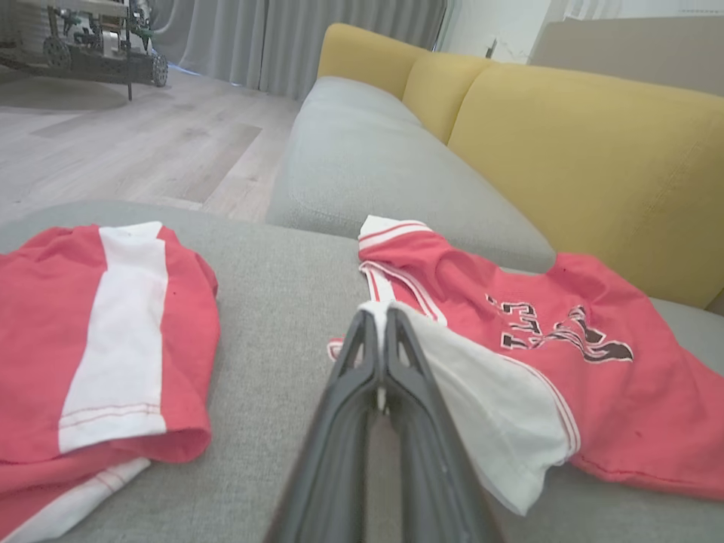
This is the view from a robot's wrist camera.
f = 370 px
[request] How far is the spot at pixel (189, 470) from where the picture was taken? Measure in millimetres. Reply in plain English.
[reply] The range from the camera to the spot at pixel (189, 470) is 177 millimetres.
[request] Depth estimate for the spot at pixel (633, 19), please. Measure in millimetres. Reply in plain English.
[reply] The distance from the camera to the spot at pixel (633, 19) is 1092 millimetres.
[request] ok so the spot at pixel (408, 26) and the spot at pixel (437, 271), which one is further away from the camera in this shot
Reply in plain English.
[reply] Out of the spot at pixel (408, 26) and the spot at pixel (437, 271), the one further from the camera is the spot at pixel (408, 26).
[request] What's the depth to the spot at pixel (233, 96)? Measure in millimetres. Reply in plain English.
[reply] In camera coordinates, the spot at pixel (233, 96) has a depth of 2866 millimetres.
